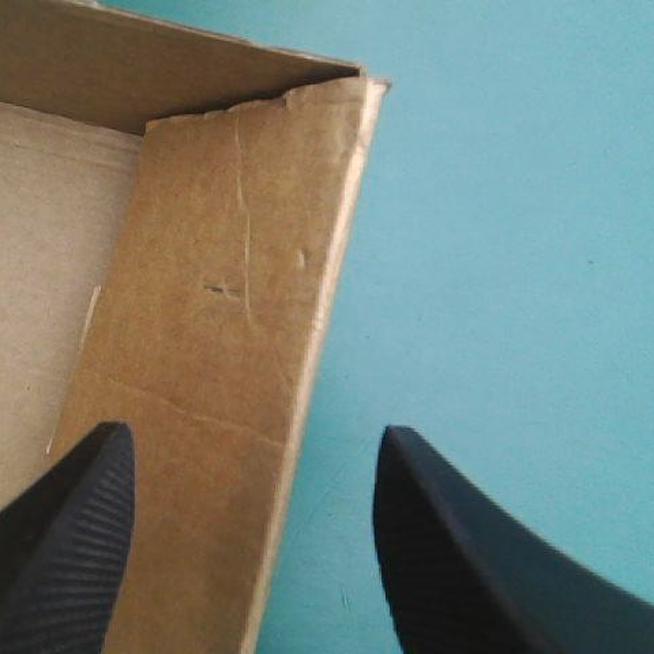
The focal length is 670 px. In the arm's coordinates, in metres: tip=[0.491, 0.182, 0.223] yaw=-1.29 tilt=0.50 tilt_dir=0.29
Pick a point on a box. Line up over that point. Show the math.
Box: pixel (83, 205)
Going straight down, the gripper lands at: (251, 430)
Offset right in the image ≈ -0.065 m
Offset up in the image ≈ 0.083 m
Image right, in the arm's axes = (cos(yaw), sin(yaw)) = (cos(-1.29), sin(-1.29)) = (0.277, -0.961)
Image up, in the arm's axes = (-sin(yaw), cos(yaw)) = (0.961, 0.277)
Move = offset right · image right + offset up · image up = -0.065 · (0.277, -0.961) + 0.083 · (0.961, 0.277) = (0.062, 0.085) m
New position = tip + move = (0.491, 0.182) + (0.062, 0.085) = (0.553, 0.267) m
Distance to move = √(0.062² + 0.085²) = 0.105 m
Already lined up (within 0.02 m)? 0.105 ≥ 0.02, so no
